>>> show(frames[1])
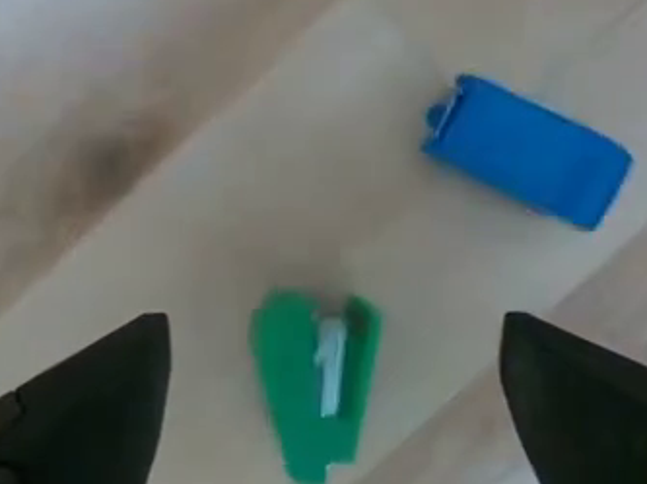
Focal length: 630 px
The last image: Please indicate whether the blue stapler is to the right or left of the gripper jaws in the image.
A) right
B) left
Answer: A
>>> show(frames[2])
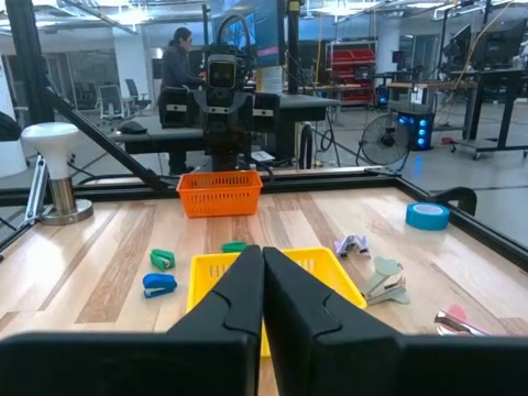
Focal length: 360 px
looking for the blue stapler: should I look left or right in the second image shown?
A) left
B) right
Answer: A
